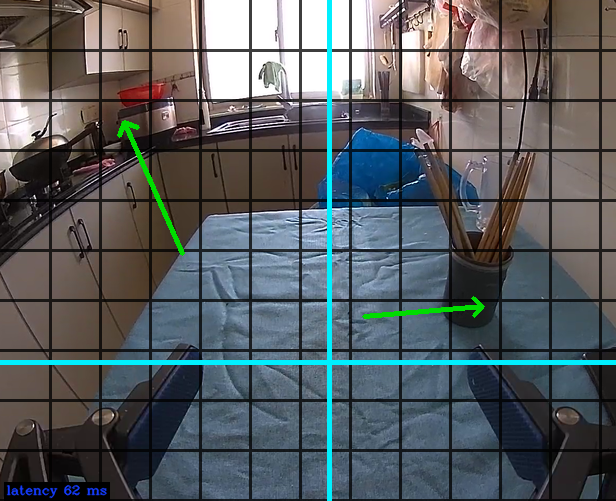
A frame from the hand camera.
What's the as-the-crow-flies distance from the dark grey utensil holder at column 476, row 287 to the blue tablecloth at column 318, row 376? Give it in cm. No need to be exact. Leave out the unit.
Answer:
21
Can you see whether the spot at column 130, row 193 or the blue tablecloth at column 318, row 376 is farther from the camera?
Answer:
spot at column 130, row 193
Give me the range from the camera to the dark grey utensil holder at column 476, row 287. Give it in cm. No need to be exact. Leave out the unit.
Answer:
34
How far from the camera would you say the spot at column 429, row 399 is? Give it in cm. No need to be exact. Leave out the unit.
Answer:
29
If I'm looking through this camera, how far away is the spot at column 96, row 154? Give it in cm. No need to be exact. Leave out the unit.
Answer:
151
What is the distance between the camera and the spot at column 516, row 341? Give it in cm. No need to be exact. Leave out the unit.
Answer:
33
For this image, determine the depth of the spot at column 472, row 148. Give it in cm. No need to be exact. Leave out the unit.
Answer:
102
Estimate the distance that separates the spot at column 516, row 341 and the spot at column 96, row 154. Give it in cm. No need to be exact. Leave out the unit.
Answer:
201
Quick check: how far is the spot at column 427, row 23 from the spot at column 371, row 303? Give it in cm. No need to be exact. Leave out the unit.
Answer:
146
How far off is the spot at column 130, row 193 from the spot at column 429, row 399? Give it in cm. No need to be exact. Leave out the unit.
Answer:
147
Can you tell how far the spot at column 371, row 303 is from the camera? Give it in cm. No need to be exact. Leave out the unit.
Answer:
43
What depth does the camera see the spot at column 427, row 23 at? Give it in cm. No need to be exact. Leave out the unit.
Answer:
119
